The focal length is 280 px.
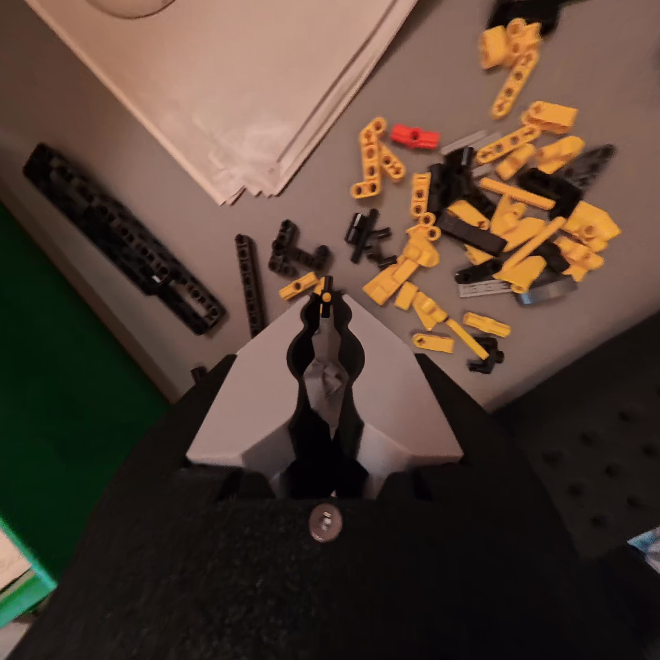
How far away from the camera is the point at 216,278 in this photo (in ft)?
0.582

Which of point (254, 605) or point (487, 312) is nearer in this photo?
point (254, 605)

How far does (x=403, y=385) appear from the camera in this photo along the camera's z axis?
0.084 metres

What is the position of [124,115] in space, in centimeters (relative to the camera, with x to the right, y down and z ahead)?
(-12.3, -12.9, 16.7)

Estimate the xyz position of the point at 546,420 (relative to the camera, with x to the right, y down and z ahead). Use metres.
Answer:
(0.118, 0.049, 0.151)

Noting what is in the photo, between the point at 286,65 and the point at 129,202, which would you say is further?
the point at 129,202

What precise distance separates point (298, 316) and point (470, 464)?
79 millimetres

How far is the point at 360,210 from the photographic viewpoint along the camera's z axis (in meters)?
0.162

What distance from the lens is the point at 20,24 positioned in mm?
163

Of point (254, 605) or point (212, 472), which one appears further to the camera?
point (212, 472)

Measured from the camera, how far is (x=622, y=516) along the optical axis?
5.96 inches

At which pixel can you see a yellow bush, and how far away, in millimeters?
(326, 296), 148 millimeters

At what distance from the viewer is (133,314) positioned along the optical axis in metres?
0.187

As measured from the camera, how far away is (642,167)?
14.3 centimetres

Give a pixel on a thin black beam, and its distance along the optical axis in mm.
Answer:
(250, 282), 171 mm

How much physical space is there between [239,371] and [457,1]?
208 millimetres

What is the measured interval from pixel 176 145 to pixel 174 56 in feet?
0.151

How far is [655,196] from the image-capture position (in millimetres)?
144
